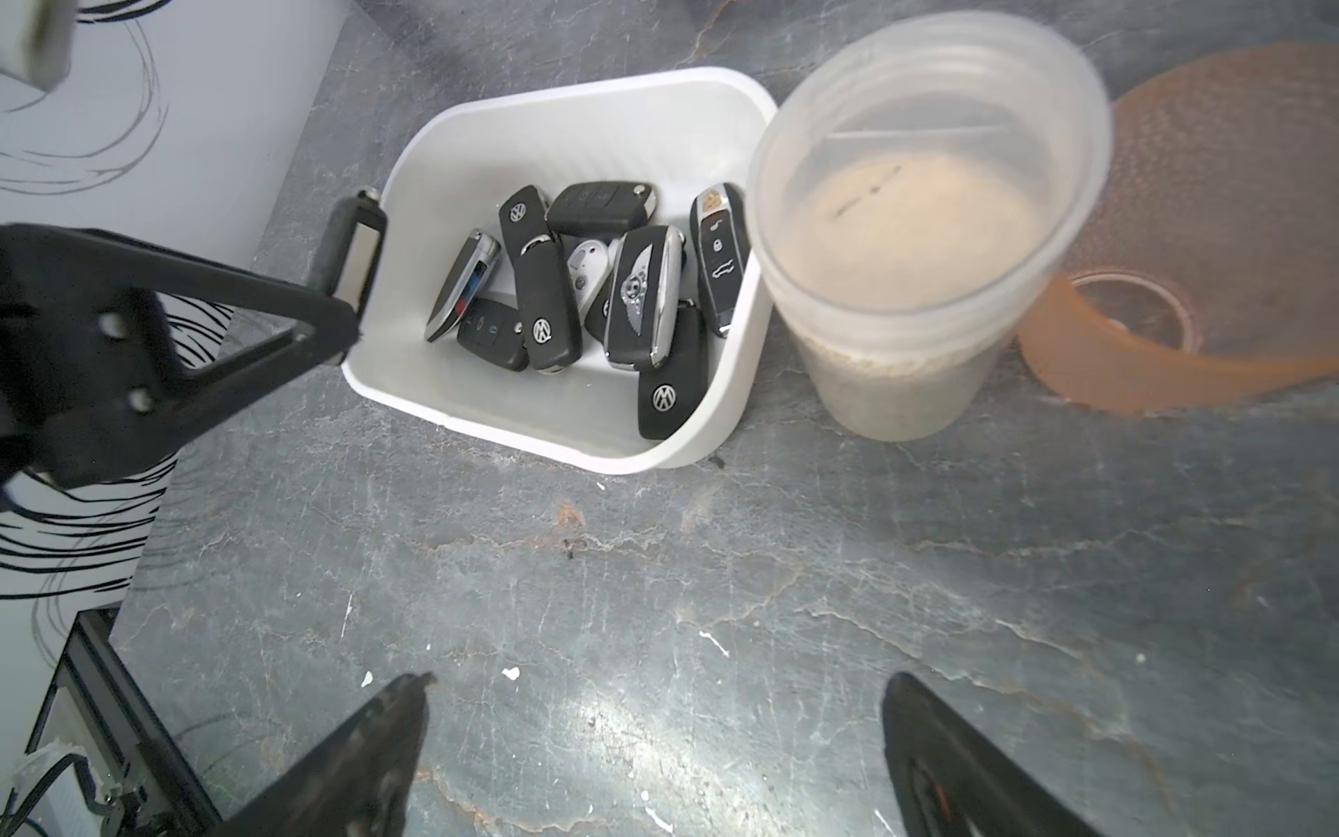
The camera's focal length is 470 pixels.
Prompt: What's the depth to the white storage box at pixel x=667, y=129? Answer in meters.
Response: 0.232 m

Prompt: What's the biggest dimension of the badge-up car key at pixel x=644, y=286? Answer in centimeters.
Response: 6.8 cm

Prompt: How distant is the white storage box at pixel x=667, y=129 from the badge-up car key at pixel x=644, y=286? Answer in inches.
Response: 3.0 in

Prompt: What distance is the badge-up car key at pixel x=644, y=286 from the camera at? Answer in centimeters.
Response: 22.6 cm

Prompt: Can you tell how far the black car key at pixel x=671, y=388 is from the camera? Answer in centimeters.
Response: 22.3 cm

